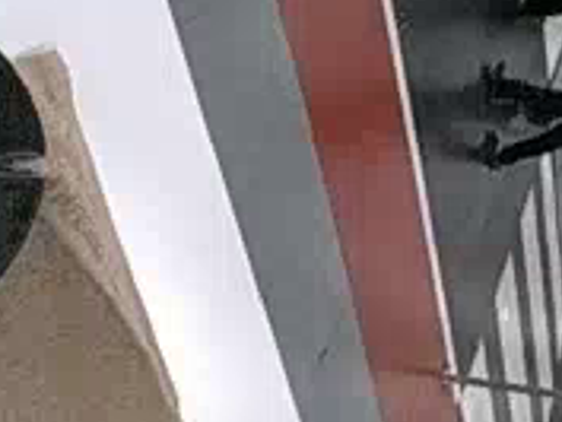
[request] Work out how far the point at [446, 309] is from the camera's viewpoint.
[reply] ~3.691 m
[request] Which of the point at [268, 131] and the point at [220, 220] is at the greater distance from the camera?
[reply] The point at [268, 131]
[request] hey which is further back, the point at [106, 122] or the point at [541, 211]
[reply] The point at [541, 211]
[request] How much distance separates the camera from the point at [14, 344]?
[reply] ~0.323 m
